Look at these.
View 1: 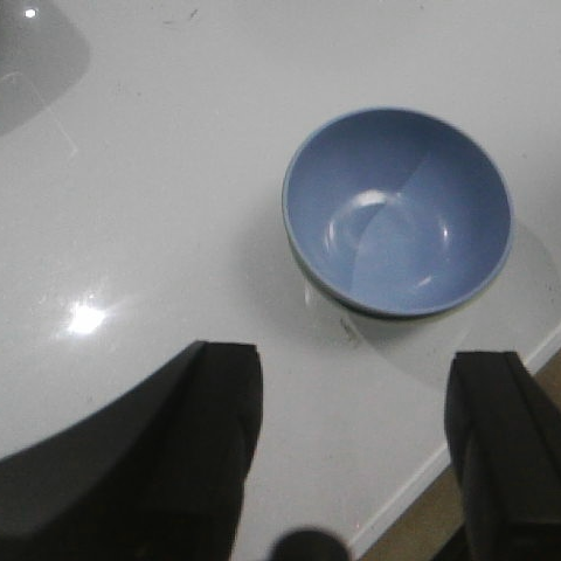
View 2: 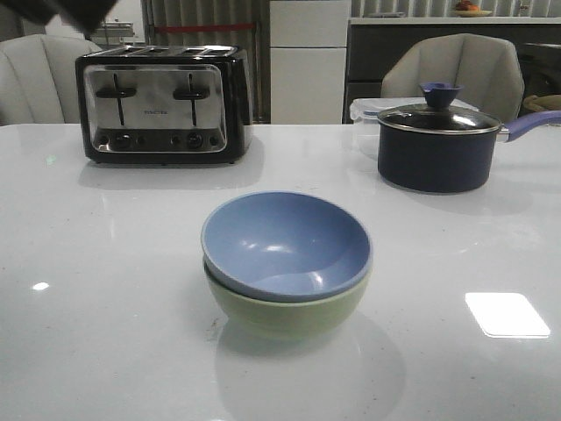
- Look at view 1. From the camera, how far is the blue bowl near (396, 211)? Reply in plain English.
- 38.4 cm.
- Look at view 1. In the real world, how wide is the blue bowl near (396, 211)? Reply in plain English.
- roughly 13.3 cm
